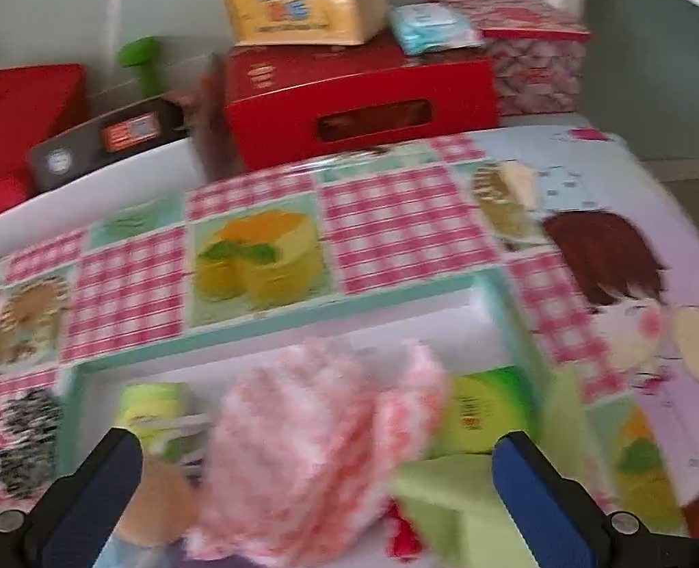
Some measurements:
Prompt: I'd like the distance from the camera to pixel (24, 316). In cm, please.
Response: About 32.8 cm

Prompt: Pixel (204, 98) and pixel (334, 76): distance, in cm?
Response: About 17.1 cm

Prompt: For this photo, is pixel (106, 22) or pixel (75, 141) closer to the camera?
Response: Pixel (75, 141)

